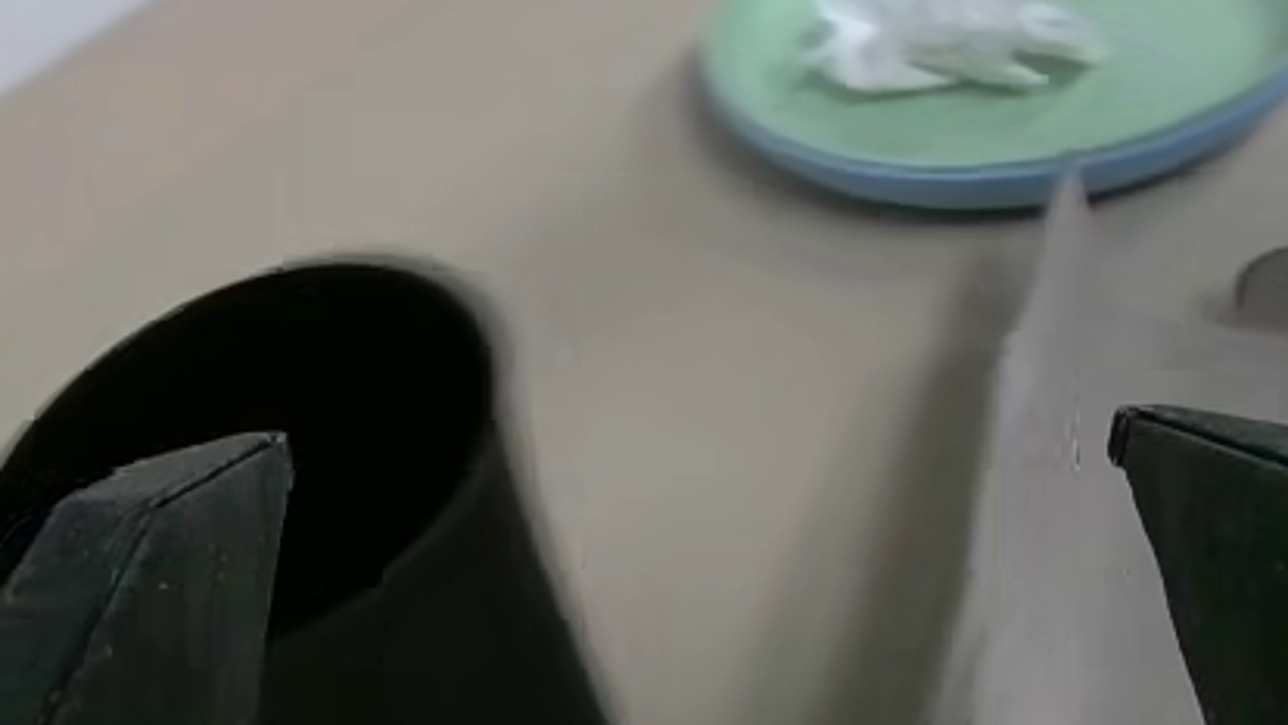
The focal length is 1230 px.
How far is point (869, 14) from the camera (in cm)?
38.3
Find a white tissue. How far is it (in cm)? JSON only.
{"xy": [959, 26], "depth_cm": 36.4}
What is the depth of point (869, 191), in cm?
32.8
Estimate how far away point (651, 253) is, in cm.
34.5
